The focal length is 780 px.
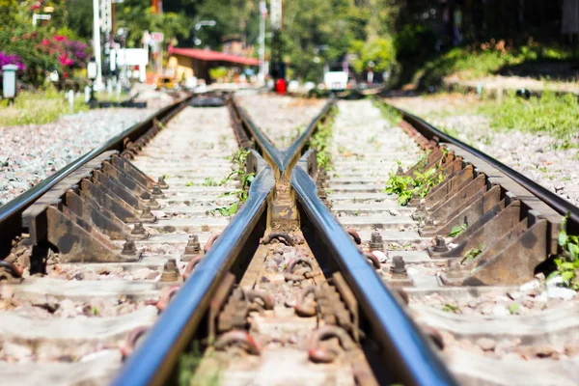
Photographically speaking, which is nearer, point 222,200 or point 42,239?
point 42,239

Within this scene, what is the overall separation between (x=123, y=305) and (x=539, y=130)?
27.3 feet

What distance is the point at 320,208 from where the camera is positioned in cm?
442

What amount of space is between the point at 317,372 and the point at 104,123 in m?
11.6

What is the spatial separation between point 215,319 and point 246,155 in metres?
4.61

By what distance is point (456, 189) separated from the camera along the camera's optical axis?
5926mm

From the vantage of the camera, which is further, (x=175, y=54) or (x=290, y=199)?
(x=175, y=54)

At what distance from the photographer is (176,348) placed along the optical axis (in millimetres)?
2318

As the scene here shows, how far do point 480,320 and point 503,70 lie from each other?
81.0 feet

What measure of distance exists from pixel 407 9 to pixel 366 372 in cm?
4250

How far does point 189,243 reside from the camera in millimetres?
4367

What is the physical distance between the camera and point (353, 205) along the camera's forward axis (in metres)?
5.91

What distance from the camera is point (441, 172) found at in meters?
6.61

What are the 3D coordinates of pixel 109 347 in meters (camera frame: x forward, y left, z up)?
(2.97, 0.68, -0.59)

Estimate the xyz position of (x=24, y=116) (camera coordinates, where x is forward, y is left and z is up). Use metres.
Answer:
(13.23, 4.49, 1.30)

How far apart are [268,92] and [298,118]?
19.1 meters

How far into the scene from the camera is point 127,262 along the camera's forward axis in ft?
14.0

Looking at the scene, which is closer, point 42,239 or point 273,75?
point 42,239

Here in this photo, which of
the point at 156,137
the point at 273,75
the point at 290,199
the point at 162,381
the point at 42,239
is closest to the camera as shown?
the point at 162,381

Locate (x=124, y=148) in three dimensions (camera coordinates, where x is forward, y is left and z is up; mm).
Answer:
(8859, 1879, 510)

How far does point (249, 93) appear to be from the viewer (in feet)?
111

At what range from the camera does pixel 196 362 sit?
2.53 m

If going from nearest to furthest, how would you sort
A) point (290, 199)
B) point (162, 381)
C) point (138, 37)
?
point (162, 381) → point (290, 199) → point (138, 37)
